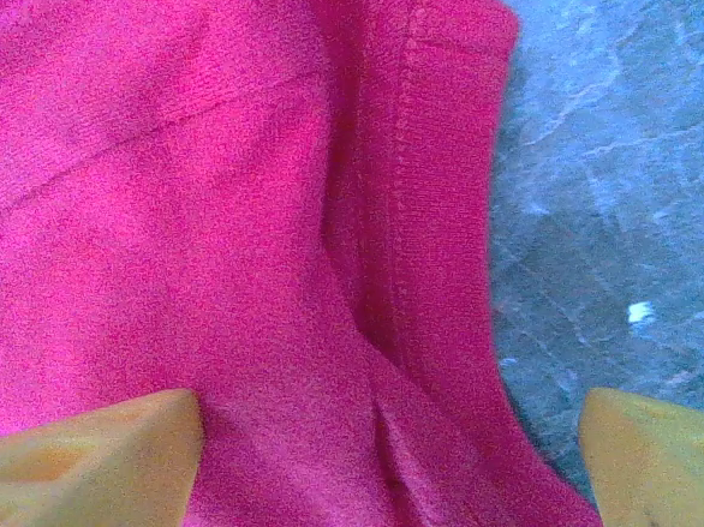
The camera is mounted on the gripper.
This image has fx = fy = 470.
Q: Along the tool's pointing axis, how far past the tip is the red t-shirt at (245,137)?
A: roughly 19 mm
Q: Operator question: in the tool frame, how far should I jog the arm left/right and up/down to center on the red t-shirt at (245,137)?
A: 27 mm to the left, then 50 mm up
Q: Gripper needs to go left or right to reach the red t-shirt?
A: left
